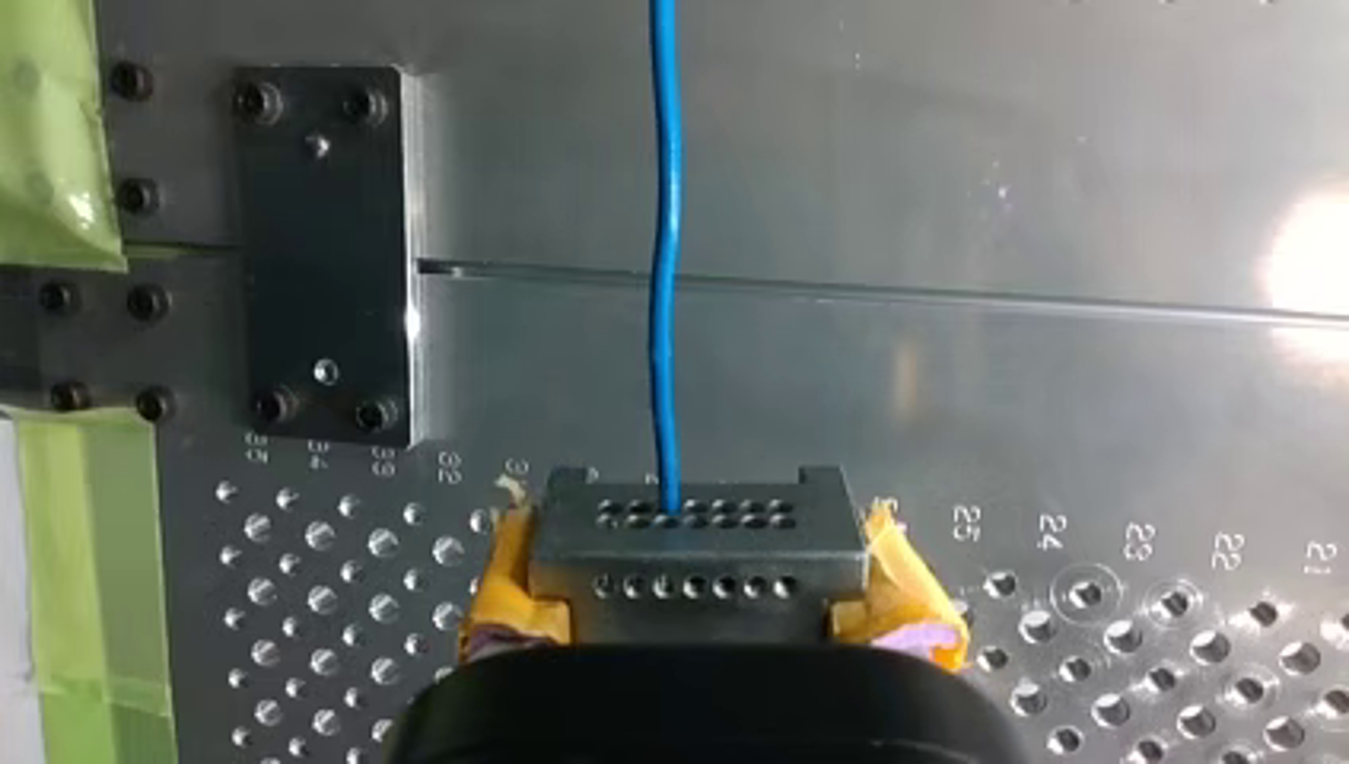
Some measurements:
Question: What's the real length of the metal block at (319, 122), longest dimension? (Unit: inches) No need to be exact.
Answer: At its longest, the metal block at (319, 122) measures roughly 4 inches.

Question: How far does the green tape at (58, 214) lie from the point of view of this shot? (Unit: inches) No need to be exact.
Answer: The green tape at (58, 214) has a depth from the camera of 11 inches.

